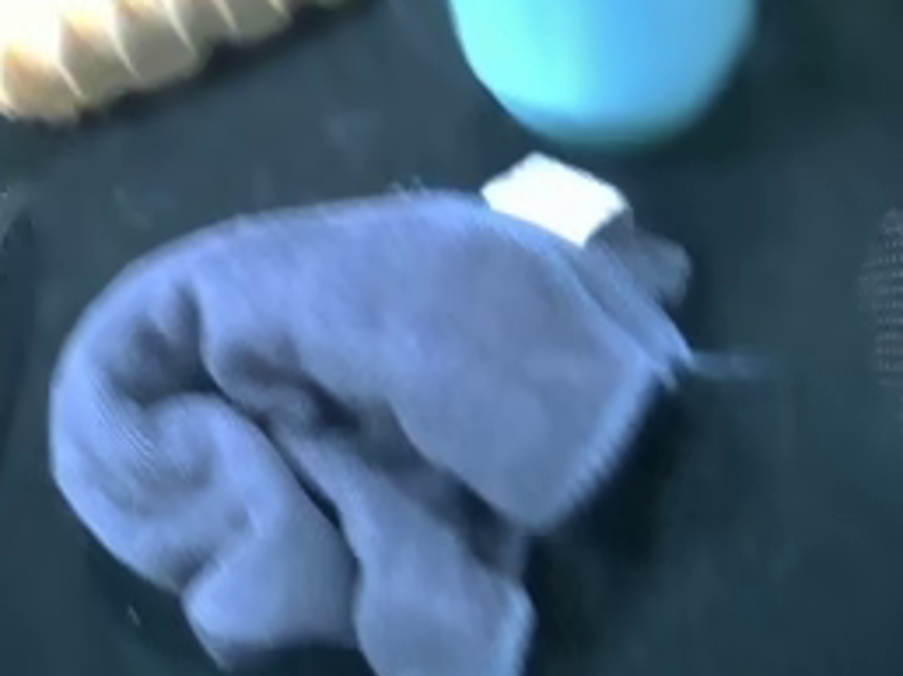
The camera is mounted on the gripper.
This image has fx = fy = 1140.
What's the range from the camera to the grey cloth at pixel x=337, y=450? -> Depth: 24.6 centimetres.
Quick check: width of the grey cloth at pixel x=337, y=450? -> Around 11.9 centimetres, I'd say.
